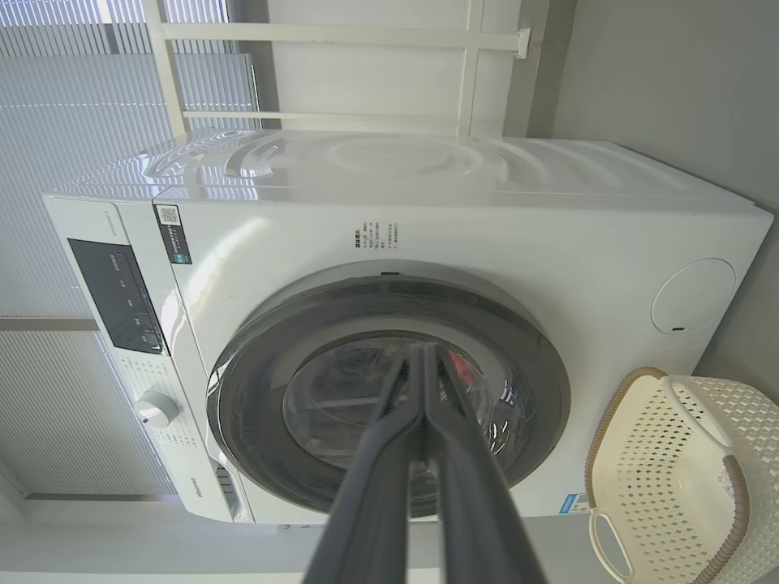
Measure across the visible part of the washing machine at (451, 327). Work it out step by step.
Actual size ≈ 74.0 cm
Endpoints: (100, 327), (716, 327)
Size in pixels = 716 − 100 = 616 px
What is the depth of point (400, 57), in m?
0.974
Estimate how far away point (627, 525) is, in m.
0.536
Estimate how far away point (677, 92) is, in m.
0.593
